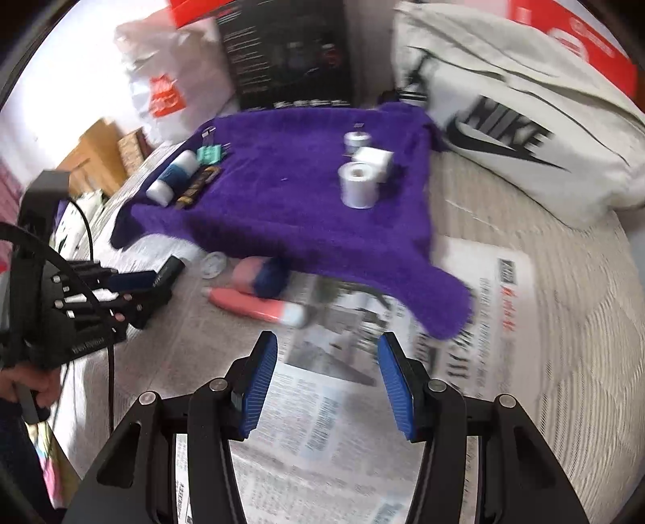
Operator: Need to know the nearer one: the pink tube seen at (258, 304) or the white shopping bag seen at (161, 93). Reply in plain English.
Robot: The pink tube is closer to the camera.
Operator: How far off is the surface at (484, 117) from whoever took this picture? Reply in plain English.
Robot: Approximately 174 mm.
Operator: What distance separates the surface at (364, 280) from the camera? Reply in plain English.
Robot: That's 168 mm.
Operator: How far away does the surface at (221, 316) sit from the point where this was shot? Reply in plain English.
Robot: Maybe 177 mm.
Operator: From this vantage point, how far off is the surface at (448, 134)? Reply in plain English.
Robot: Maybe 225 mm.
Operator: I'd like to know the distance between the surface at (448, 134) and the white shopping bag seen at (161, 93). Reply in plain English.
Robot: About 440 mm.
Operator: Report the depth value at the surface at (305, 141). Reply in plain English.
Robot: Its depth is about 281 mm.
